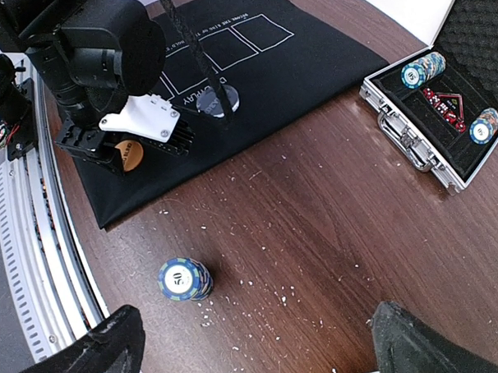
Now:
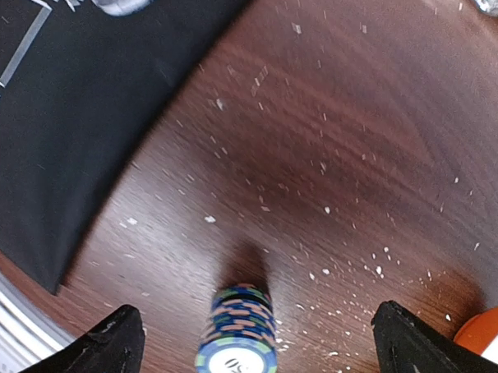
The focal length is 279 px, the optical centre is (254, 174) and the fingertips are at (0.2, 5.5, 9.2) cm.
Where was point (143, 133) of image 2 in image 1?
[192, 176]
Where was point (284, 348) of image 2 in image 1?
[206, 325]
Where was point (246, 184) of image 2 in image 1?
[228, 218]
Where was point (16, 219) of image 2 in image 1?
[105, 181]
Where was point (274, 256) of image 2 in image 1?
[225, 260]
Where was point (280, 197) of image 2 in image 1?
[242, 231]
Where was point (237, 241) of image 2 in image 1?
[211, 244]
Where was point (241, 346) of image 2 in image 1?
[186, 266]
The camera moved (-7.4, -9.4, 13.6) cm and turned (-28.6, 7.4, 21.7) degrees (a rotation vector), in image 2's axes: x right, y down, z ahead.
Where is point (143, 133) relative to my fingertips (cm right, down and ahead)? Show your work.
Match in image 1: (192, 176)
Lens distortion: small
With the camera's turn undone = (192, 176) rotated by (28.6, -7.4, -21.7) degrees = (121, 61)
Shift in y = 61 - 133 = -72 px
Pixels from centre = 61 - 174 = -113 px
Depth = (focal length * move down - pixels from centre * move ahead) / shift = (279 * (-9.4) - (-113) * 13.6) / (-72) = (-2622.6 - (-1536.8)) / (-72) = -1085.8 / (-72) = 15.1 cm
Right of the camera: about -6.3 cm
Down from the camera: about -2.3 cm
From the fingertips = (right, down, depth) - fingertips = (-6.3, -2.3, 15.1) - (0.2, 5.5, 9.2) = (-6.5, -7.8, 5.9) cm
Between the fingers? no
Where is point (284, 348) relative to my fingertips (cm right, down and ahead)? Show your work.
Match in image 1: (206, 325)
Lens distortion: significant, but it mostly cancels in the depth
With the camera's turn undone = (206, 325) rotated by (28.6, -7.4, -21.7) degrees = (206, 189)
Shift in y = 189 - 348 = -159 px
Pixels from centre = 189 - 174 = 15 px
Depth = (focal length * move down - pixels from centre * move ahead) / shift = (279 * (-9.4) - 15 * 13.6) / (-159) = (-2622.6 - 204) / (-159) = -2826.6 / (-159) = 17.8 cm
Right of the camera: about 2.2 cm
Down from the camera: about 12.9 cm
From the fingertips = (right, down, depth) - fingertips = (2.2, 12.9, 17.8) - (0.2, 5.5, 9.2) = (2.0, 7.4, 8.6) cm
Between the fingers? no
